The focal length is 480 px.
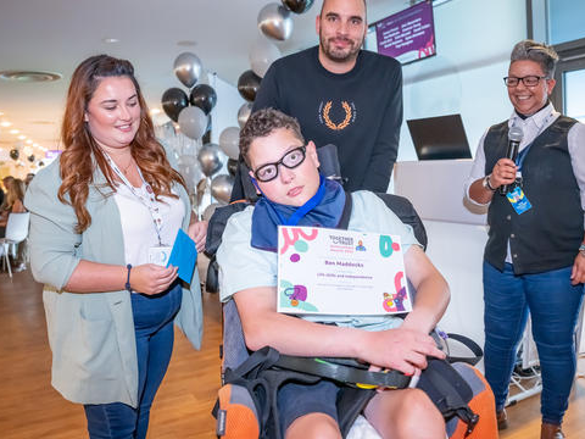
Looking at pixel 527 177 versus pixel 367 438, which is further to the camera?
pixel 527 177

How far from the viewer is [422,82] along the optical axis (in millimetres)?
6074

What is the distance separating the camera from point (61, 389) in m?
1.41

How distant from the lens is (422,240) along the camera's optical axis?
1529mm

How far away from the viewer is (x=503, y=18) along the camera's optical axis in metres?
4.96

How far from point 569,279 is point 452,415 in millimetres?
1151

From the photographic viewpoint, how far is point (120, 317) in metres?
1.42

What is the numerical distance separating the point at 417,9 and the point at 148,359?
5.10 meters

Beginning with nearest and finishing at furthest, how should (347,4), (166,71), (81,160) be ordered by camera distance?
(81,160) → (347,4) → (166,71)

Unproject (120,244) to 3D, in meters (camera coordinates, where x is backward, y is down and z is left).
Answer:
(-1.43, 0.07, 0.51)

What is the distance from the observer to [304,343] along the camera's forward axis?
1.20 meters

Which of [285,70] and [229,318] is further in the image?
[285,70]

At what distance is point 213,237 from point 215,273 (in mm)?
170

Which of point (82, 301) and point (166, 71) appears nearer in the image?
point (82, 301)

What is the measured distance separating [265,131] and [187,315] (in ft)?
2.32

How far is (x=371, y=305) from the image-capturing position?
127 cm

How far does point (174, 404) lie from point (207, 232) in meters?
1.79

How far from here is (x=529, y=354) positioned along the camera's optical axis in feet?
9.49

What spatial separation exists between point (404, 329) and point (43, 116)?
15.1 m

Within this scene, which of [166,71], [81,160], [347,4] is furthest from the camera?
[166,71]

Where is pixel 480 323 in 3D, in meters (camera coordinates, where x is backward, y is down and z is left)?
(-2.70, 0.59, -1.06)

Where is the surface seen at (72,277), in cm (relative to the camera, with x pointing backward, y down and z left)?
(-132, 16, 60)

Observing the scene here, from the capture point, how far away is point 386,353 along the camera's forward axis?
1.16 m
